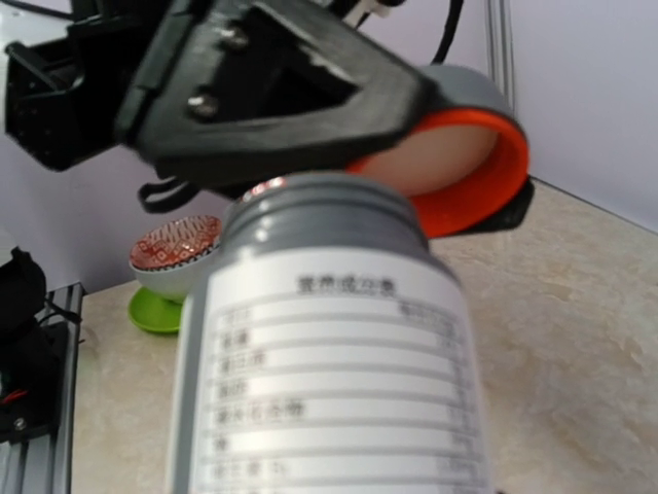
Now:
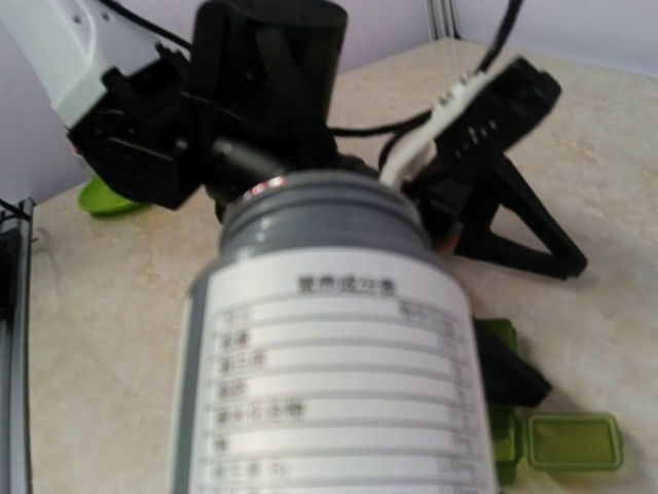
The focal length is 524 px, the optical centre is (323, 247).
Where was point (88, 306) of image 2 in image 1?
[133, 443]
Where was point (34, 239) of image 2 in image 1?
[82, 340]
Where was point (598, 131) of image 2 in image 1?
[646, 326]
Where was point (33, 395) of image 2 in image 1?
out of view
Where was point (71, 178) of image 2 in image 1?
[121, 273]
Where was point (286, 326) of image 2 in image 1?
moved
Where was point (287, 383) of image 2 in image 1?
moved
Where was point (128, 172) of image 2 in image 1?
hidden
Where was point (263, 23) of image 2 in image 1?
hidden
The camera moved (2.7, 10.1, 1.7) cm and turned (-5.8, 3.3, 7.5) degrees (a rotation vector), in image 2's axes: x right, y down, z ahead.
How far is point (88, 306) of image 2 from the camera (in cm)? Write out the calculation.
In image 1: (133, 443)
Lens distortion: too large to triangulate
Depth ≈ 42.0 cm
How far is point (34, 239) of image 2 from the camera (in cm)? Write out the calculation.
In image 1: (82, 340)
Lens distortion: too large to triangulate
Depth ≈ 56.7 cm
